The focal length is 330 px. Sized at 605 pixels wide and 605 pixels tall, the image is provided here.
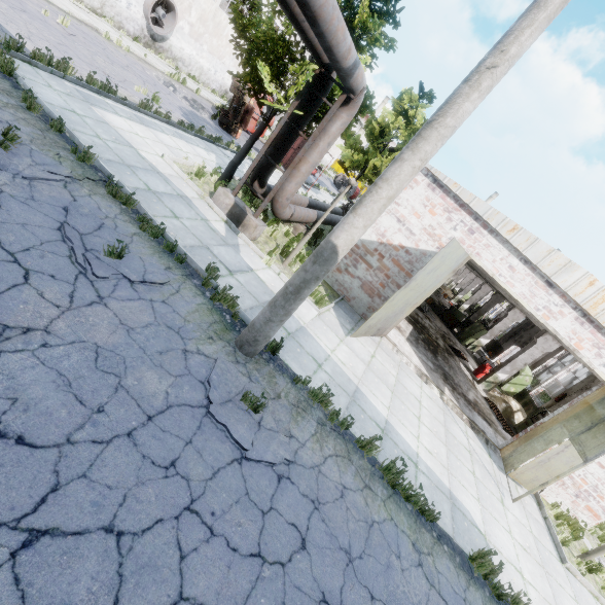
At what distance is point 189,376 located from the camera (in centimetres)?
481

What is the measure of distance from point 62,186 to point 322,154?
655cm

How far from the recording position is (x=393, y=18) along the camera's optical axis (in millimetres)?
9555

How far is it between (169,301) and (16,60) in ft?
27.9

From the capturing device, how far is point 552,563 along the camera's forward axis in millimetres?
7947

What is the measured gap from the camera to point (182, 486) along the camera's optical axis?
11.9 feet

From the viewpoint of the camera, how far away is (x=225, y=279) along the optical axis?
754 cm

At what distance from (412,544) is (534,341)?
45.1 feet

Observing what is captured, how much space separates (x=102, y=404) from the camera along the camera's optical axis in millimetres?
3704

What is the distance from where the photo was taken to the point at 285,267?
10.6m

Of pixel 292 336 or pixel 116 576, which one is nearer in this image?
pixel 116 576

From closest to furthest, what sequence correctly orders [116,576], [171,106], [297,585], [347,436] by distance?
[116,576]
[297,585]
[347,436]
[171,106]

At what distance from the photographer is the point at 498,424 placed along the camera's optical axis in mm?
13458

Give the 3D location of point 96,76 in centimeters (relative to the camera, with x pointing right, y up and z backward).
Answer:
(-731, 801, -1194)

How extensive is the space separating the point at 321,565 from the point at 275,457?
1375mm

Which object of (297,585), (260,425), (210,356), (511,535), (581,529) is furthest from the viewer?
(581,529)

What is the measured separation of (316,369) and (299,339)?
899mm

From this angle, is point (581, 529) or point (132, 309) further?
point (581, 529)

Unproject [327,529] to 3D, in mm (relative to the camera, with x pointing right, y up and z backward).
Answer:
(347, -3085, -4432)

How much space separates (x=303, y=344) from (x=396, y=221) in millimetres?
5919

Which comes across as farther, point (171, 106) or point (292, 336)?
point (171, 106)

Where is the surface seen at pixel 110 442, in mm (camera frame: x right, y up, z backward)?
(-2008, -1473, -3473)

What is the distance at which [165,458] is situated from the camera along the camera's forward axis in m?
3.72
